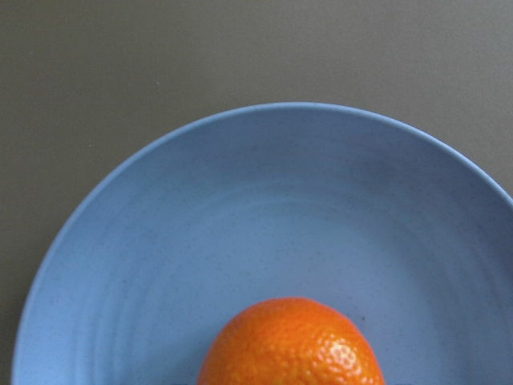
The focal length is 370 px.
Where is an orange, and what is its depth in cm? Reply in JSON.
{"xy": [284, 341], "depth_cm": 12.8}
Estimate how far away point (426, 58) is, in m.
0.188
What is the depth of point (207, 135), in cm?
15.9
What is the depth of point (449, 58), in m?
0.187
